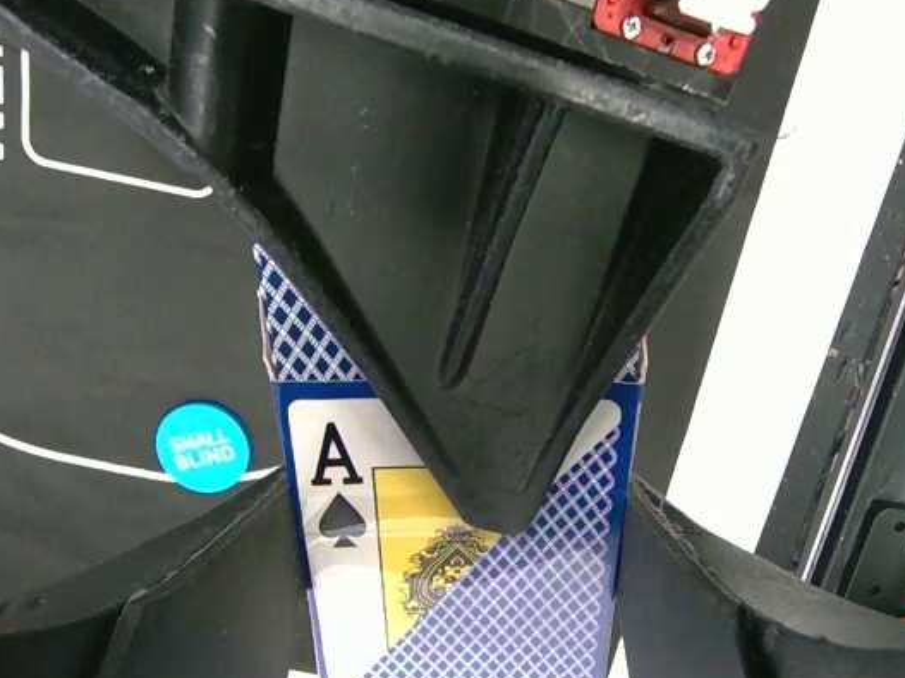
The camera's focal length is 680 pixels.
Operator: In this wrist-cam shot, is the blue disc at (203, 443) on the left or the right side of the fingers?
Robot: Left.
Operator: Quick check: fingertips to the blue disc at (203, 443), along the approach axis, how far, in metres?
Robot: 0.126 m.
